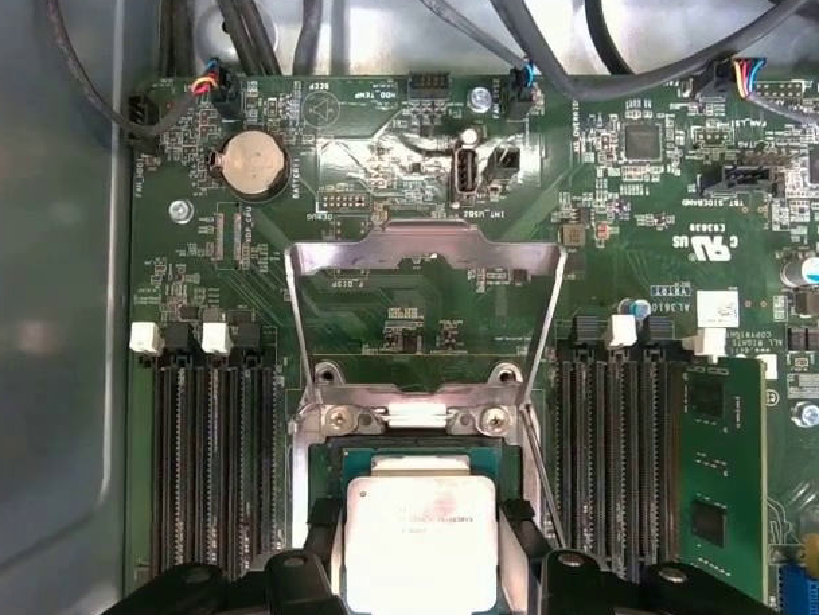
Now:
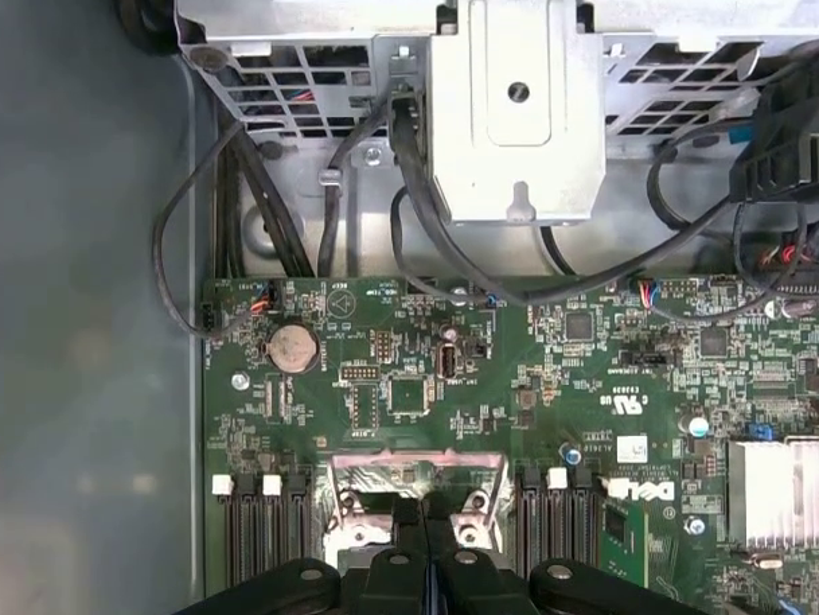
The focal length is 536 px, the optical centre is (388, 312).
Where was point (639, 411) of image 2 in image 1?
[726, 256]
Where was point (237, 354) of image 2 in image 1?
[178, 177]
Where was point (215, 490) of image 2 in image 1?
[135, 345]
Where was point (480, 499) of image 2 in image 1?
[510, 376]
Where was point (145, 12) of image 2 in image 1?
out of view
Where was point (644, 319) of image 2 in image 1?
[731, 134]
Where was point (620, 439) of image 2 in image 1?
[701, 295]
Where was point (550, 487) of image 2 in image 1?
[612, 346]
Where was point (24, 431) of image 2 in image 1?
out of view
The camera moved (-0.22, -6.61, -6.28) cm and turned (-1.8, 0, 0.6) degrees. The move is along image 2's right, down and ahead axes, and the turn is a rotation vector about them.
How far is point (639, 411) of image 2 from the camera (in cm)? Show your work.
In image 1: (726, 256)
Lens distortion: small
Without the rotation = (726, 256) rotated by (1.8, 0, -0.6) degrees = (727, 235)
Parallax in y = 235 − 411 = -176 px
Pixels from centre = 235 − 312 = -77 px
Depth = (focal length × move down − pixels from centre × move ahead) ÷ parallax = (536 × (-6.61) − (-77) × (-6.28)) ÷ (-176) = (-3542.96 − 483.56) ÷ (-176) = -4026.52 ÷ (-176) = 22.9 cm
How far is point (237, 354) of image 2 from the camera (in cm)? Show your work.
In image 1: (178, 177)
Lens distortion: small
Without the rotation = (178, 177) rotated by (1.8, 0, -0.6) degrees = (175, 161)
Parallax in y = 161 − 354 = -193 px
Pixels from centre = 161 − 312 = -151 px
Depth = (focal length × move down − pixels from centre × move ahead) ÷ parallax = (536 × (-6.61) − (-151) × (-6.28)) ÷ (-193) = (-3542.96 − 948.28) ÷ (-193) = -4491.24 ÷ (-193) = 23.3 cm
